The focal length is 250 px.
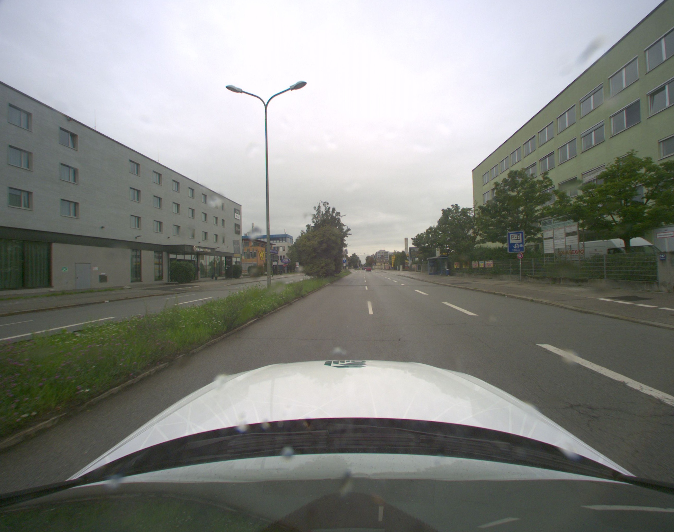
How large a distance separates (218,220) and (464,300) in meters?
45.6

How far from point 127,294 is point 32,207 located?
11.3m

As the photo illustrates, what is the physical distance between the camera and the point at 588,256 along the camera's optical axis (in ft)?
54.9

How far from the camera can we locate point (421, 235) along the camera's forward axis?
45052 millimetres

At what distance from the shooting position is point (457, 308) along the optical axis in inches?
369

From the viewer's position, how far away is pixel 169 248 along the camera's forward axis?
3336 centimetres

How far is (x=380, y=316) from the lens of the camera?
25.3 ft

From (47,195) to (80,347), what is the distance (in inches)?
1095

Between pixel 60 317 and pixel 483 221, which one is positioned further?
pixel 483 221

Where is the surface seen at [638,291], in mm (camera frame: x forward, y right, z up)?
(11113, 13086, -1166)

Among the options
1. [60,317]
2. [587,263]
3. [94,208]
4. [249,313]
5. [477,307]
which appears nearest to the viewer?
[249,313]

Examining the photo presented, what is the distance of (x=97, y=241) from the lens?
2499 cm

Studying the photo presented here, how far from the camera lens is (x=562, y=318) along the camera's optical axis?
7483mm

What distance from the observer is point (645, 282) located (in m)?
11.1

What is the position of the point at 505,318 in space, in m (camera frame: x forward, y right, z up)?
(7.51, 4.87, -1.59)

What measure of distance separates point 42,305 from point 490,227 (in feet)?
103

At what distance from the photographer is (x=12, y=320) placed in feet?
32.8

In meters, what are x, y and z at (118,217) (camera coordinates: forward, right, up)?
(27.17, -23.99, 4.97)

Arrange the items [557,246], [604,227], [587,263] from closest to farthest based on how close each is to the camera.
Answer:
[604,227]
[587,263]
[557,246]

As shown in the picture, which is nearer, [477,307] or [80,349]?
[80,349]

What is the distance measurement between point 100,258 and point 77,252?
221 centimetres

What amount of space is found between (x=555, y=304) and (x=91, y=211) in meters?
36.3

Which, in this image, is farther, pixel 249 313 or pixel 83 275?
pixel 83 275
